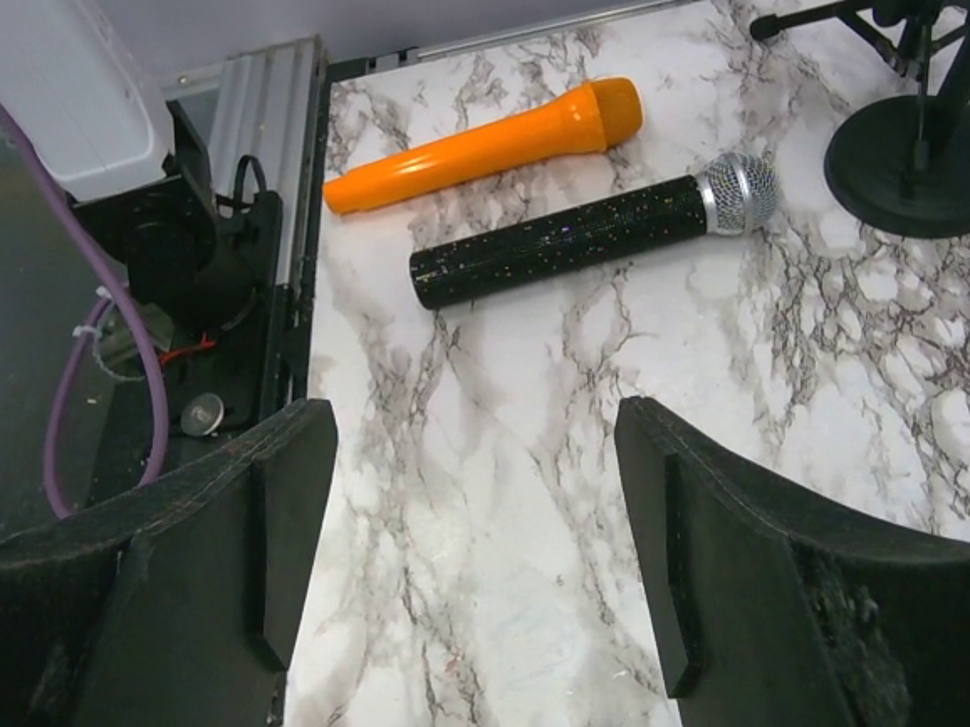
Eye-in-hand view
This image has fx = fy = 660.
Should a stitched panorama frame go on the left or right edge to reveal more space on the side of the gripper opposite the microphone @ <729, 198>?
A. left
B. right
Answer:
A.
Which way should the camera pan to push the microphone @ <729, 198> further from the centre of the view, left or right?
A. left
B. right
Answer:
A.
